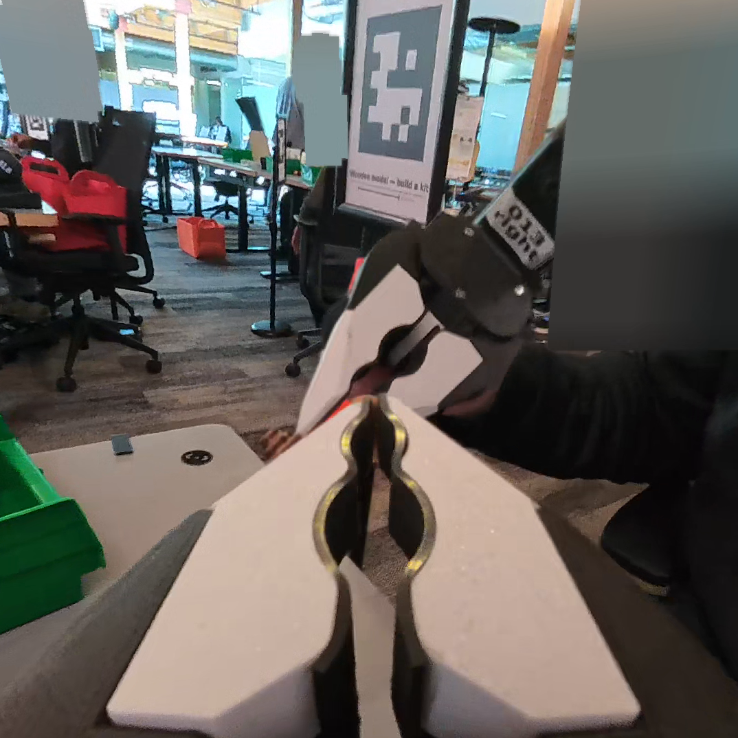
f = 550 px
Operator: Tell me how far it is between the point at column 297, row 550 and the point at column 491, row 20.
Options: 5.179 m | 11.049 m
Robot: 5.179 m
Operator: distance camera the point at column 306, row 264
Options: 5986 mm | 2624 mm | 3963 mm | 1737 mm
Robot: 2624 mm
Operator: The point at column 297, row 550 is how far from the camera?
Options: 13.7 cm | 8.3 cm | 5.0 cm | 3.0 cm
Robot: 8.3 cm
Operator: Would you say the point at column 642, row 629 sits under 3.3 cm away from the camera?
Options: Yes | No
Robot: No
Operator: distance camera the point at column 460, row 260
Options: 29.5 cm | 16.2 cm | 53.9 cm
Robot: 29.5 cm
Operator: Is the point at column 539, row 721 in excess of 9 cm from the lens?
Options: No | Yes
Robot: No
